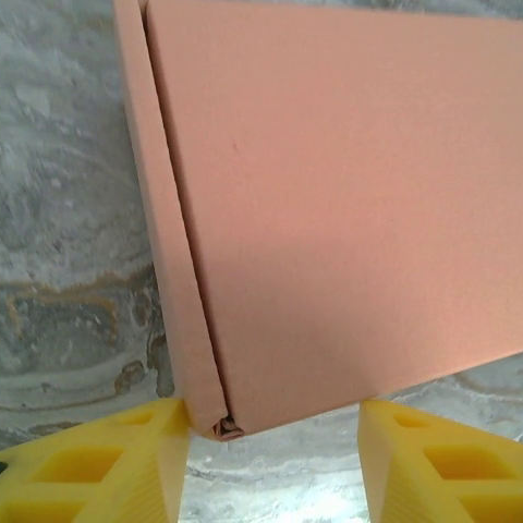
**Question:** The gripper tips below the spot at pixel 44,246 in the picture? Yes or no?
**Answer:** Yes

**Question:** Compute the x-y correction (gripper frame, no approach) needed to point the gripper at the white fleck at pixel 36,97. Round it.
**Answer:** 7 centimeters to the left and 6 centimeters up

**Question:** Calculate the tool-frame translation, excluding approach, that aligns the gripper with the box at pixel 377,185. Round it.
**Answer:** 3 centimeters to the right and 4 centimeters up

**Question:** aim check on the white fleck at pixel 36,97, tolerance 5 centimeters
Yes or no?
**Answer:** No

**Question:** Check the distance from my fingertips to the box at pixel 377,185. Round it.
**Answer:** 6 centimeters

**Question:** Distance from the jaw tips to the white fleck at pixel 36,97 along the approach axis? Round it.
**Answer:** 7 centimeters

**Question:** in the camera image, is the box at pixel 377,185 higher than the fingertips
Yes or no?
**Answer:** Yes

